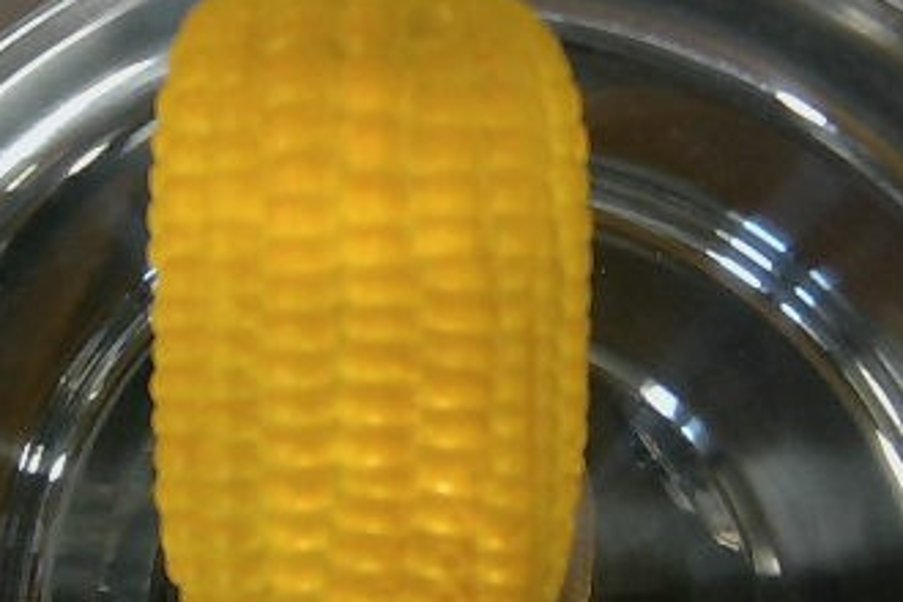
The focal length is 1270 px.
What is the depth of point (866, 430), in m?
0.224
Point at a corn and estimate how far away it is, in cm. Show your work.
Location: (370, 217)
Endpoints: (157, 433), (584, 433)
Size in the image = 584 − 157 = 427 px
True size ≈ 5.0 cm
Depth = focal length × true size ÷ size in the image = 1270 × 5.0 ÷ 427 = 14.9 cm
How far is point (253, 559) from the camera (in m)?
0.139
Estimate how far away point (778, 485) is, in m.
0.242
